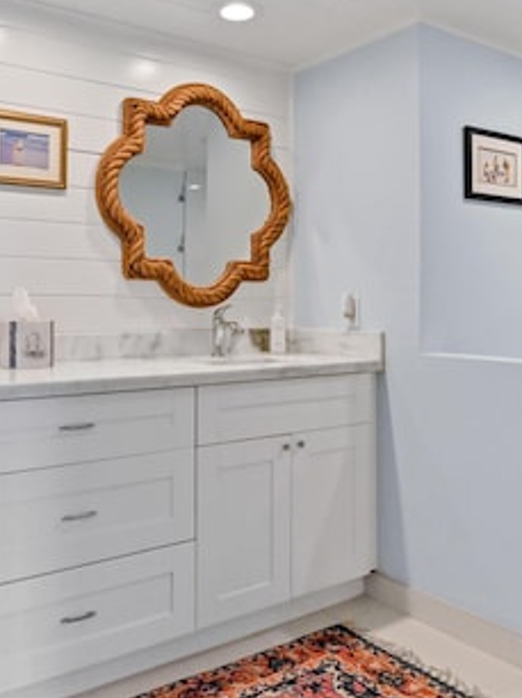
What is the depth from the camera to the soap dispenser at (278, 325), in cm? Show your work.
Edge pixels: (278, 303), (278, 354)
Physical span parallel to the image plane ~ 22.1 cm
Apparent span = 354 - 303 = 51 px
Focal length ~ 690 px
Depth = focal length * physical span / apparent span = 690 * 22.1 / 51 = 299.0 cm
